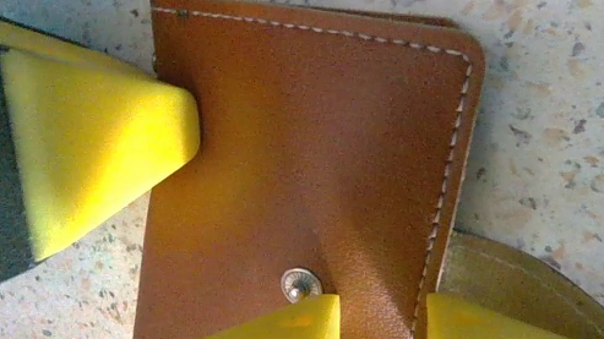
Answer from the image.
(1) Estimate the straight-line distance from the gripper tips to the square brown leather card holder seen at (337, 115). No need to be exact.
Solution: 4 centimeters
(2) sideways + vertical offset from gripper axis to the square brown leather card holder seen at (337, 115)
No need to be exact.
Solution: left 1 centimeter, up 4 centimeters
